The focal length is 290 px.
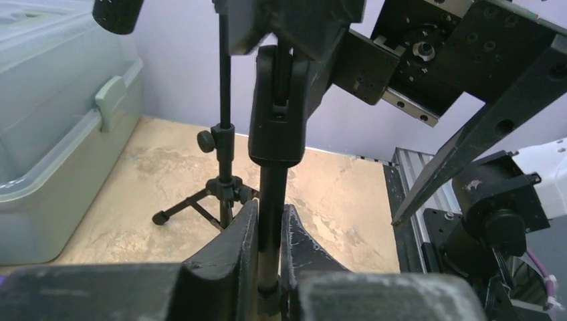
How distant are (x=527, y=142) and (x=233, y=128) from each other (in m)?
0.603

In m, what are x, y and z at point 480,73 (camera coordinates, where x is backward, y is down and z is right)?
(-0.162, -0.050, 0.110)

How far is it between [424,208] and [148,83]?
0.621m

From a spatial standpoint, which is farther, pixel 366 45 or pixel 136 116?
pixel 136 116

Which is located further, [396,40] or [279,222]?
[396,40]

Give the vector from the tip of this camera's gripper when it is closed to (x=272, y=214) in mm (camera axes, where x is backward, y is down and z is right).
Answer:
(30, -3, 1)

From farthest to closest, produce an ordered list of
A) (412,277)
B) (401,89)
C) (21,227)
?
(21,227) > (401,89) > (412,277)

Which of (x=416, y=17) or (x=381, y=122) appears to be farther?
(x=381, y=122)

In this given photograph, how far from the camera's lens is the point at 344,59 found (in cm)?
20.8

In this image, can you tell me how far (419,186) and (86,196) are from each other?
0.390 m

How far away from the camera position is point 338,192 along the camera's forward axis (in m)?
0.483

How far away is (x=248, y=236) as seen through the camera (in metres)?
0.096

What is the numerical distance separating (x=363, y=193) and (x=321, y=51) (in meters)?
0.427

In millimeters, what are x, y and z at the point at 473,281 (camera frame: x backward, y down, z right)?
(-344, 144, 225)

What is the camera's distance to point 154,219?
0.376m

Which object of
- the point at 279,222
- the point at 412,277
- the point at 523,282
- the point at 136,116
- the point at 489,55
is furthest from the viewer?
the point at 136,116

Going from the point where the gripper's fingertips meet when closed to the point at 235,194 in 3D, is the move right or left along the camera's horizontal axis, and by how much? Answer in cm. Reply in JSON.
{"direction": "left", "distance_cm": 5.1}

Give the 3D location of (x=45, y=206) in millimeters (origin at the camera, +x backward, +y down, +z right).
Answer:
(-280, 44, -237)

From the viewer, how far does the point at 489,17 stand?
0.145m

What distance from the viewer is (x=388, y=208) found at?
46.6 centimetres

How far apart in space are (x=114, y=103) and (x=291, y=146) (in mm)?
406

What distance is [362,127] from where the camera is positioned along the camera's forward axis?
0.614m

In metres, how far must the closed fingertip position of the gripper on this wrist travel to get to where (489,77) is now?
0.141

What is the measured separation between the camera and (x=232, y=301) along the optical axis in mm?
48

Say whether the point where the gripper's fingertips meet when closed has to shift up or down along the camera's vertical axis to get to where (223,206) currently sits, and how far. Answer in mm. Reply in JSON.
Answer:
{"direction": "down", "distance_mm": 27}

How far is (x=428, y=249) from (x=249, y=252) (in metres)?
0.381

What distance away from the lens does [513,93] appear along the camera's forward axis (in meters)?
0.145
